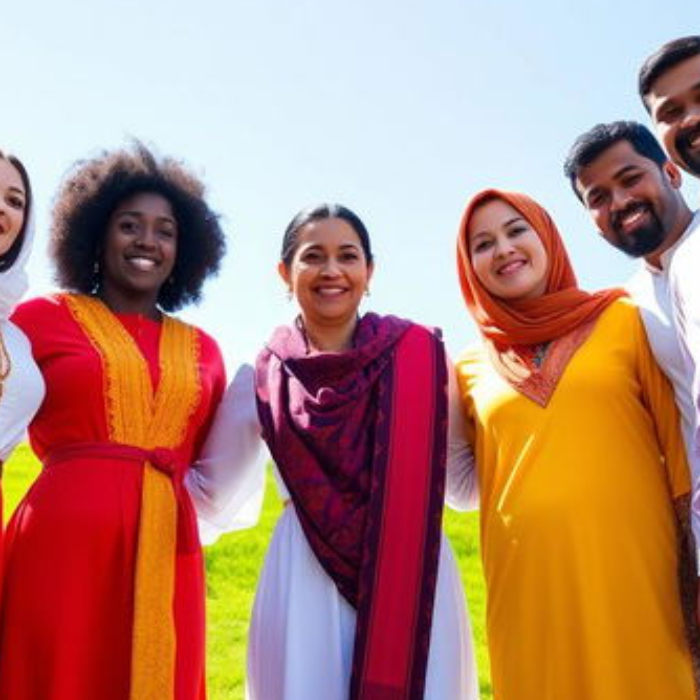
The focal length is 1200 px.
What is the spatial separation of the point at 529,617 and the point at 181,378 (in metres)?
1.48

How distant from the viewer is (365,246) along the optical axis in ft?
14.7

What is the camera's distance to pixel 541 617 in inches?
142

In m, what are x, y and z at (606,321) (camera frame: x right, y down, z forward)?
(0.85, -0.10, 3.99)

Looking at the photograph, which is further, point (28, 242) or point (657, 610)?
point (28, 242)

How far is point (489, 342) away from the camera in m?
4.19

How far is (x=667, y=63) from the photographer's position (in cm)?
368

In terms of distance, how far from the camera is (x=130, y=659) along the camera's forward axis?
382cm

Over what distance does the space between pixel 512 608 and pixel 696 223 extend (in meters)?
1.35

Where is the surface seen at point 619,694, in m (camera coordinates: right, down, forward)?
(0.75, 0.96, 3.45)

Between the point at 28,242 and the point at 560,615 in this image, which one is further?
the point at 28,242

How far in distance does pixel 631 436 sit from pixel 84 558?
176 cm

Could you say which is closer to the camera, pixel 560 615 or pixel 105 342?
pixel 560 615

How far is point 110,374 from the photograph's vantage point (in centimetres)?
416

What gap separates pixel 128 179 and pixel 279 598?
76.2 inches

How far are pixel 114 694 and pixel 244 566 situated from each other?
546 cm

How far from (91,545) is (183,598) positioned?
1.20ft

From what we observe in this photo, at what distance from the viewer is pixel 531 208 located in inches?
168

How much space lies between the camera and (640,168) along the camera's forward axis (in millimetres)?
4254

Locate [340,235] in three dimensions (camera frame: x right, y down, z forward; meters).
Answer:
(-0.03, -0.42, 4.38)

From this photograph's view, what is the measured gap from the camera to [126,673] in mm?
3822
